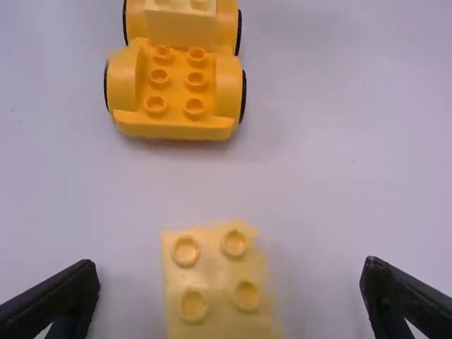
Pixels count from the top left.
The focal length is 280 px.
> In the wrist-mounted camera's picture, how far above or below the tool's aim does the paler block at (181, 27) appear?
Up by 7.8 centimeters
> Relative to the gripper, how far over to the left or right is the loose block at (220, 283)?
Left by 0.3 centimeters
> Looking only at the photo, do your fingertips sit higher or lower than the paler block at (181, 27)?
Lower
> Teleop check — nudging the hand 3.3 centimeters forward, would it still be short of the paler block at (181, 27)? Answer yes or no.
Yes
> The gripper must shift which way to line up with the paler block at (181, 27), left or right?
Left
